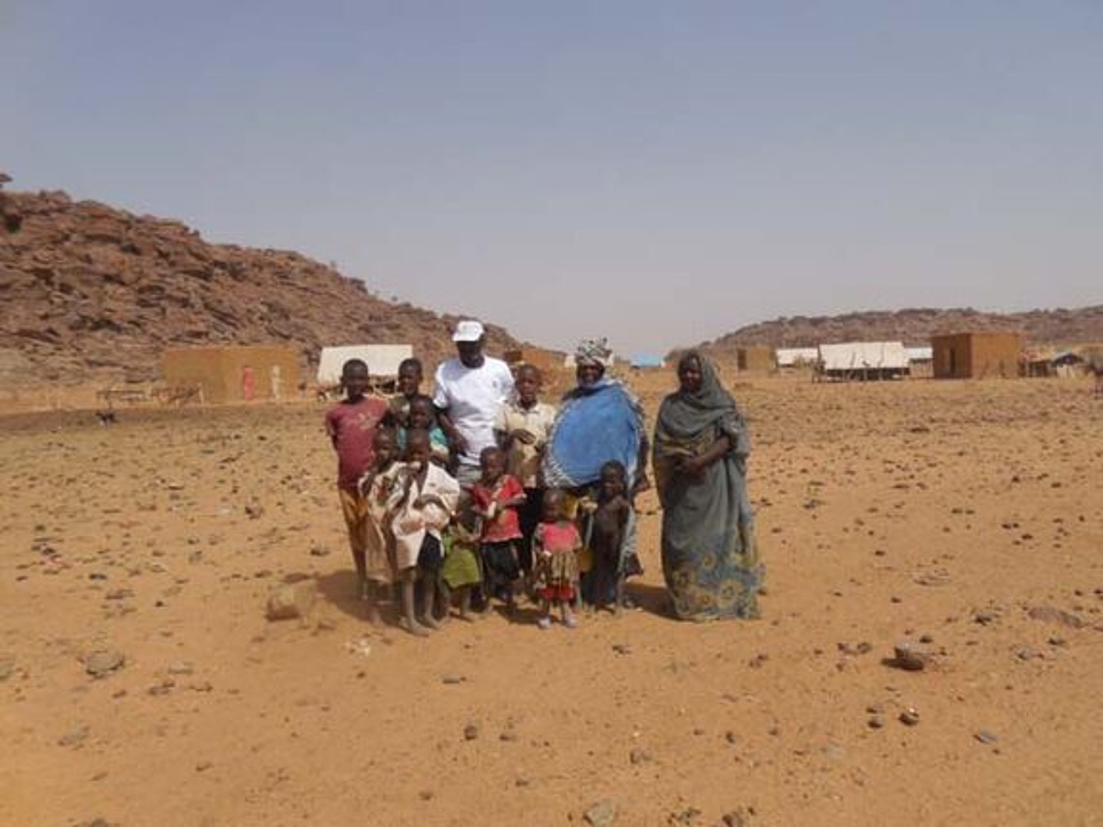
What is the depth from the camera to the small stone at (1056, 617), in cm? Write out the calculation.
Opposite edges: (1027, 610), (1085, 622)
Real size parallel to the image plane ≈ 30.7 cm
Size in the image = √((1085 - 1027)² + (622 - 610)²) = 59 px
Focal length ≈ 910 px
Depth = focal length · real size / size in the image = 910 · 30.7 / 59 = 473.5 cm
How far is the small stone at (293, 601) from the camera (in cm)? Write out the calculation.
Opposite edges: (265, 602), (314, 602)
Real size parallel to the image plane ≈ 28.4 cm
Size in the image = 314 - 265 = 49 px
Depth = focal length · real size / size in the image = 910 · 28.4 / 49 = 527.4 cm
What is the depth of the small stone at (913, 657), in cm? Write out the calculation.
Opposite edges: (890, 657), (929, 657)
Real size parallel to the image plane ≈ 17.8 cm
Size in the image = 929 - 890 = 39 px
Depth = focal length · real size / size in the image = 910 · 17.8 / 39 = 415.3 cm
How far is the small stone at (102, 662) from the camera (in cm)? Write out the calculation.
Opposite edges: (85, 670), (123, 654)
Real size parallel to the image plane ≈ 21.4 cm
Size in the image = √((123 - 85)² + (670 - 654)²) = 41 px
Depth = focal length · real size / size in the image = 910 · 21.4 / 41 = 475.0 cm
